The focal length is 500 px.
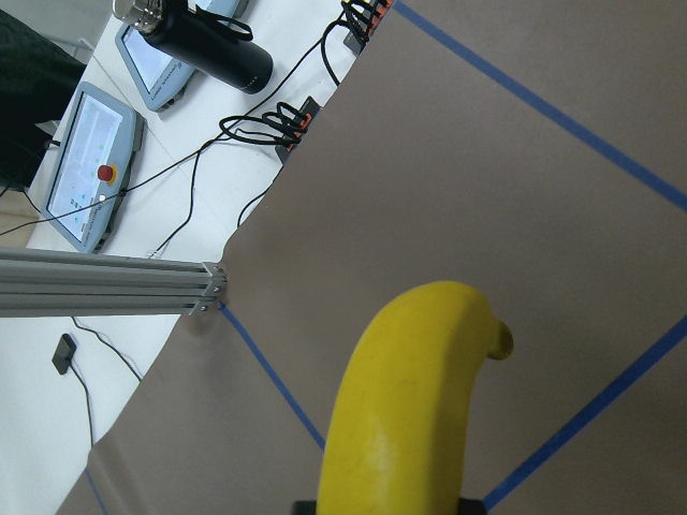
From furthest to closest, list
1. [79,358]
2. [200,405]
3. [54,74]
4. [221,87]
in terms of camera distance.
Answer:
[54,74] > [79,358] > [221,87] > [200,405]

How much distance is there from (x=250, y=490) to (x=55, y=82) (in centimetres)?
120.8

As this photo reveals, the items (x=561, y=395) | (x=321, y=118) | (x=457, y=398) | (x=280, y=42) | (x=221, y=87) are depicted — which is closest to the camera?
(x=457, y=398)

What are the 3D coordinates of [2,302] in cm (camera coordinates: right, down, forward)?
(-29.9, 4.1, 43.3)

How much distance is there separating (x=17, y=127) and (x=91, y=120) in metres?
0.500

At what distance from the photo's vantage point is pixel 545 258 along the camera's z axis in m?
0.417

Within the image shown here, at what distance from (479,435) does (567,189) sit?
22.5 centimetres

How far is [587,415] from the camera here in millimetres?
392

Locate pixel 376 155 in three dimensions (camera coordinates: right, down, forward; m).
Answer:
(0.034, -0.105, 0.516)

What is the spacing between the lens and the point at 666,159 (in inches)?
14.77

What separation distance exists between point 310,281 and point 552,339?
0.255 meters

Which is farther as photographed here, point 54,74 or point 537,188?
point 54,74

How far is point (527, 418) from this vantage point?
0.416 meters

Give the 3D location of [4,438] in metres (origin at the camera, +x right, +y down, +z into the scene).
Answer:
(-0.795, 0.429, 1.155)

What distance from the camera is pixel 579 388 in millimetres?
396

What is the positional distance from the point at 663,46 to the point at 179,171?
71.7 cm

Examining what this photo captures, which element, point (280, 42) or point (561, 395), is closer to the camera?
point (561, 395)

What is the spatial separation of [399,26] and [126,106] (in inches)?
24.26

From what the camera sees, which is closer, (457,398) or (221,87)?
(457,398)

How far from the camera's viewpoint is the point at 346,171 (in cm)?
53.6

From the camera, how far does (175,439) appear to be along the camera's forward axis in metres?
0.656

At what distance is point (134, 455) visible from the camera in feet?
2.303

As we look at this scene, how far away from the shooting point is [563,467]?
39.9 centimetres
